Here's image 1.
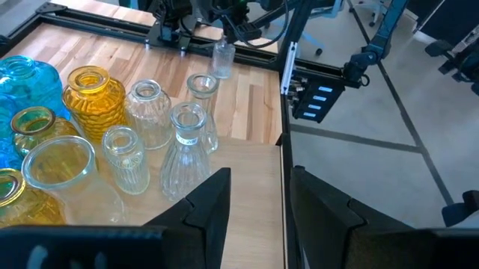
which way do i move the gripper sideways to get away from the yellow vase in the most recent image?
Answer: right
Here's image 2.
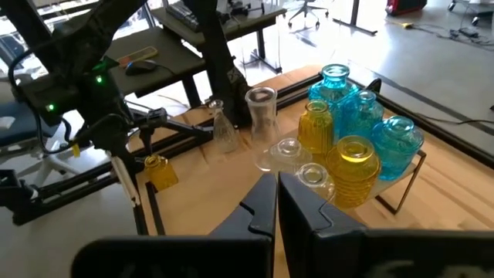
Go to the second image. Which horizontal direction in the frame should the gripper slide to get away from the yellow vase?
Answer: left
